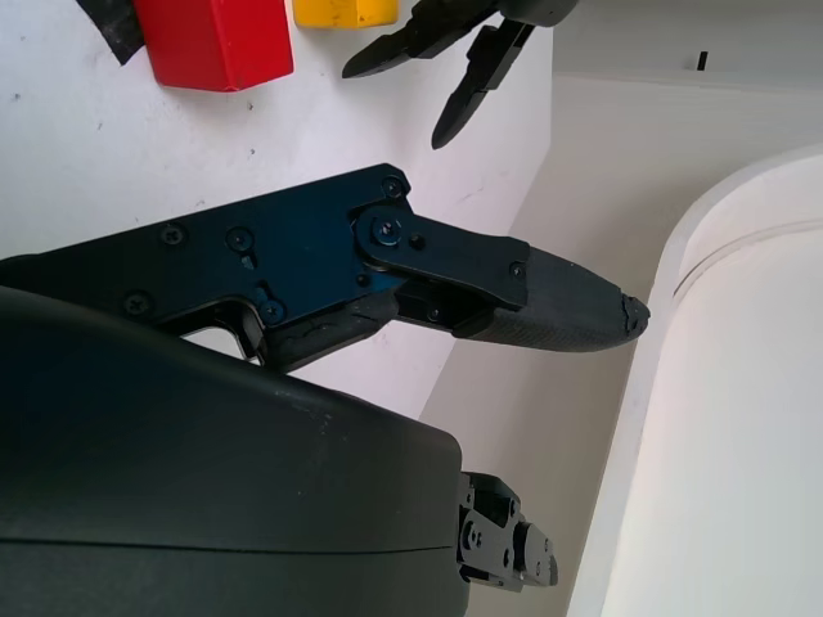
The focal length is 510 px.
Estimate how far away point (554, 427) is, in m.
0.678
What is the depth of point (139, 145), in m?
0.238
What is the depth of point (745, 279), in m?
0.707
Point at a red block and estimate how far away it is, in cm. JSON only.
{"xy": [224, 45], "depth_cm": 20.9}
